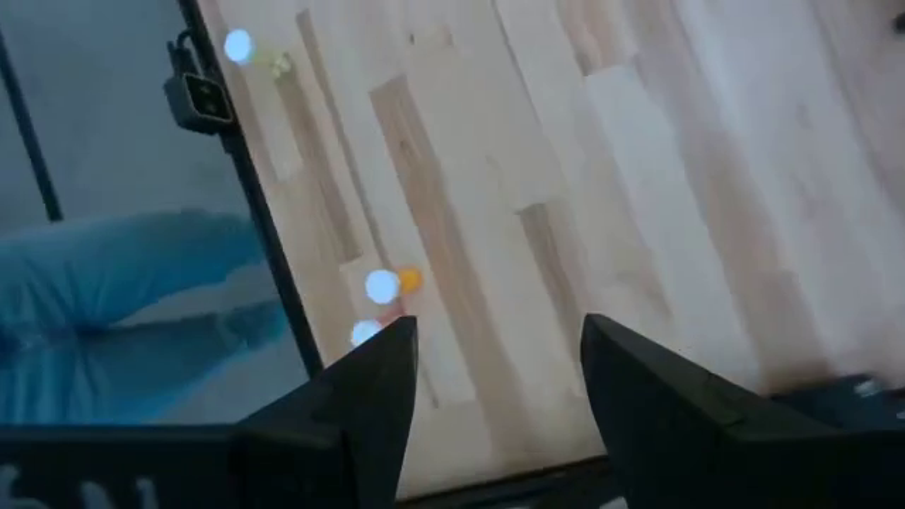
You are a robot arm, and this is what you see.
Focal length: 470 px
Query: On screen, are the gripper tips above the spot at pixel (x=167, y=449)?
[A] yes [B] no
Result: [A]
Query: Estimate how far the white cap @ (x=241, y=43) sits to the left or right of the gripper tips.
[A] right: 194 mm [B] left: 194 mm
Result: [B]
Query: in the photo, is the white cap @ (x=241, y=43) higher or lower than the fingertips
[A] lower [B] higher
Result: [B]
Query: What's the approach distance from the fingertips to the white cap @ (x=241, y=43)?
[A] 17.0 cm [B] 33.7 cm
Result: [B]
